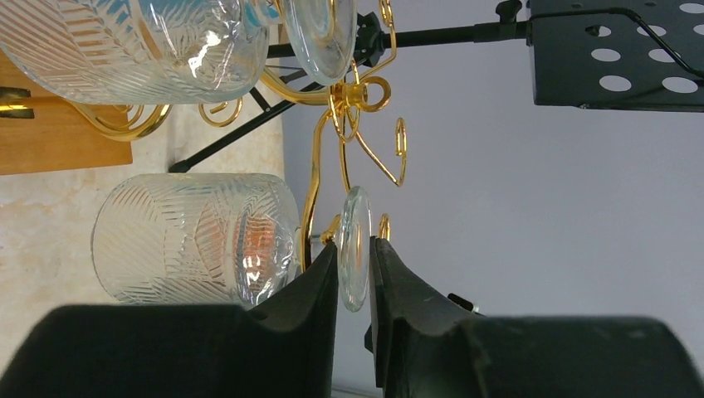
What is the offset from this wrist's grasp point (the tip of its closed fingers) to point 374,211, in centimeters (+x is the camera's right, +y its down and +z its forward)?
(3.9, 0.8, 67.0)

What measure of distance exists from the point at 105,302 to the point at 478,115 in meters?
0.679

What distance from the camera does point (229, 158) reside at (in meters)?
0.610

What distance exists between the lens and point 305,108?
0.824 meters

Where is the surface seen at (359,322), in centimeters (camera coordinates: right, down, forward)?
(0.5, 30.5, 88.0)

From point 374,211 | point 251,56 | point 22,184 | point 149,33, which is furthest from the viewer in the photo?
point 374,211

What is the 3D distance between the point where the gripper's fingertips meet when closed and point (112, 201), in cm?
11.3

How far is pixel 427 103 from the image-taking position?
745 millimetres

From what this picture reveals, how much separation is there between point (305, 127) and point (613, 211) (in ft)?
2.133

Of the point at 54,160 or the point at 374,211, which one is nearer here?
the point at 54,160

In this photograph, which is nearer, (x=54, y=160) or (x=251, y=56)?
(x=251, y=56)

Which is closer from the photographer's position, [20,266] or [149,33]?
[149,33]

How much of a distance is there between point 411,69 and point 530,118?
25.5 centimetres

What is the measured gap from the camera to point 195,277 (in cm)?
14.7

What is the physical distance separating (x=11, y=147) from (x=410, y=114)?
24.69 inches

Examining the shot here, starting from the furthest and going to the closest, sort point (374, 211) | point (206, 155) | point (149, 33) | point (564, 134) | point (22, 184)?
point (374, 211)
point (564, 134)
point (206, 155)
point (22, 184)
point (149, 33)

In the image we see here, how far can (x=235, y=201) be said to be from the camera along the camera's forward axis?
15.2 centimetres

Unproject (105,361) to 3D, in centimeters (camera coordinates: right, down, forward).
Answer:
(-2.2, 1.4, 3.1)

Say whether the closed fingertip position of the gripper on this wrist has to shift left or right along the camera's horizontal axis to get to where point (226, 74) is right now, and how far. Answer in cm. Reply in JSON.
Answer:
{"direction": "left", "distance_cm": 4.9}

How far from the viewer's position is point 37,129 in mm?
321

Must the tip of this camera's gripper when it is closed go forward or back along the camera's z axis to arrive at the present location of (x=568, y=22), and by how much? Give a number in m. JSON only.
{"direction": "forward", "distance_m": 0.184}

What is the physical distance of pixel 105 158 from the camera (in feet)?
1.250

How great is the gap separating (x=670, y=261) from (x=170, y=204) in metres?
0.816

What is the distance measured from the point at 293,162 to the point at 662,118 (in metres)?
0.709

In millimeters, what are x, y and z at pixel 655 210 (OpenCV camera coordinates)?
(534, 20, 636)

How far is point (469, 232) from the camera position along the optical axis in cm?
75.6

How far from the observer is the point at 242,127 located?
0.485 meters
